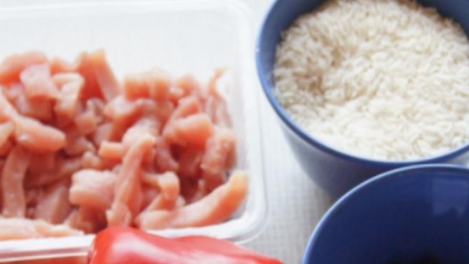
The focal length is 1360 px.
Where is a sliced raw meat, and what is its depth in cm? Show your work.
Pixel: (201, 207)
Edges: (142, 229), (246, 190)
Apparent size = sqrt((246 - 142)^2 + (229 - 190)^2) = 111 px
Physical size ≈ 4.9 cm
Depth = focal length * physical size / apparent size = 1360 * 4.9 / 111 = 60.0 cm
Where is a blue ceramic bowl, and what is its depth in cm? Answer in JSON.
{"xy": [462, 243], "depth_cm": 57.5}
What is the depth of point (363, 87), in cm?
61.2
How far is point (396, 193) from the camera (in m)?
0.561
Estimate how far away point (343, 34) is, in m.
0.620
